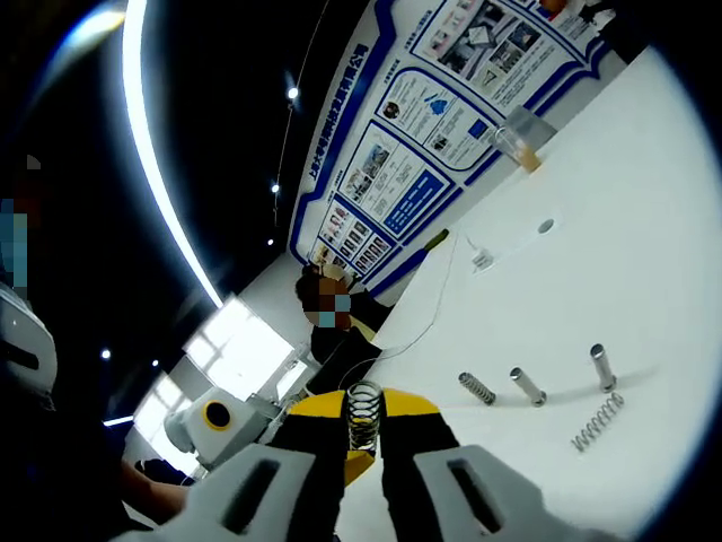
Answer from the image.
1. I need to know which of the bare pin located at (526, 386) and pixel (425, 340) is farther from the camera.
pixel (425, 340)
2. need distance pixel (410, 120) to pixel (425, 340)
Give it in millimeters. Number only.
2132
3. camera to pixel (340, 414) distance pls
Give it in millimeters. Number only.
78
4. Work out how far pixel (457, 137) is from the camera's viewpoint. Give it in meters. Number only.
1.733
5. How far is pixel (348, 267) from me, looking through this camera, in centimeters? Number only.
422.7
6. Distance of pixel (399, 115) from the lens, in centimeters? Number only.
185.5
